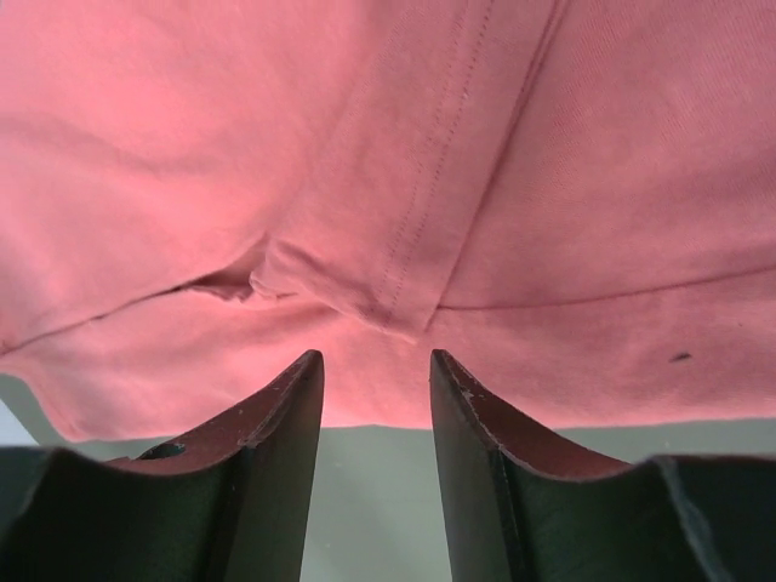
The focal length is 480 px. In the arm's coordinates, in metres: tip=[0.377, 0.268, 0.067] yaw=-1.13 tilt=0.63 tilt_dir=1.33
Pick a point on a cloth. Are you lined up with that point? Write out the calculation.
Cloth: pixel (524, 187)
Where the gripper would land, going straight down: (422, 312)
Offset right in the image: about 0.029 m
Offset up in the image: about 0.050 m
Image right, in the arm's axes = (cos(yaw), sin(yaw)) = (cos(-1.13), sin(-1.13)) = (0.427, -0.904)
Image up, in the arm's axes = (-sin(yaw), cos(yaw)) = (0.904, 0.427)
Move = offset right * image right + offset up * image up = 0.029 * (0.427, -0.904) + 0.050 * (0.904, 0.427) = (0.058, -0.005) m
New position = tip + move = (0.377, 0.268) + (0.058, -0.005) = (0.435, 0.263) m
Length of the move = sqrt(0.058^2 + (-0.005)^2) = 0.058 m
Lined up (within 0.02 m)? 0.058 >= 0.02, so no
